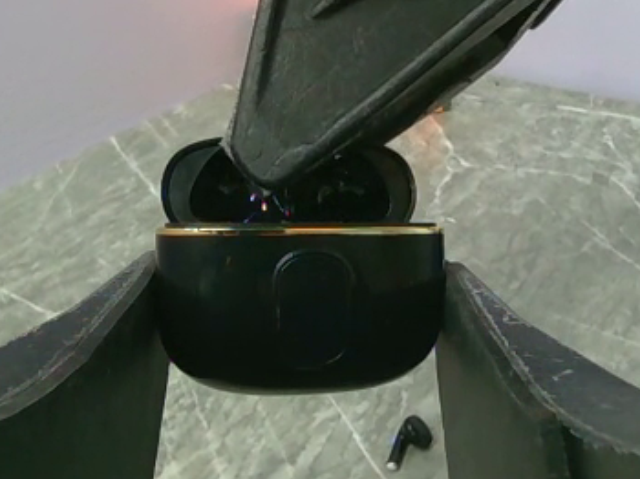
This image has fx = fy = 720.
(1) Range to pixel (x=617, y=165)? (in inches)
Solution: Approx. 23.4 in.
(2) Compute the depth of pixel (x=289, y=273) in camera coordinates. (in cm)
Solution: Approx. 12.3 cm.
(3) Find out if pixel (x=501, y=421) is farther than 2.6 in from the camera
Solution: Yes.
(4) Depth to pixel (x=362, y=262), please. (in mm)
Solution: Approx. 125 mm.
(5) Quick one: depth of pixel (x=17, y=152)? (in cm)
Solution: Approx. 74.5 cm.
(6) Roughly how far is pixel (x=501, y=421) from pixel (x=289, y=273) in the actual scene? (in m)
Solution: Approx. 0.047 m.
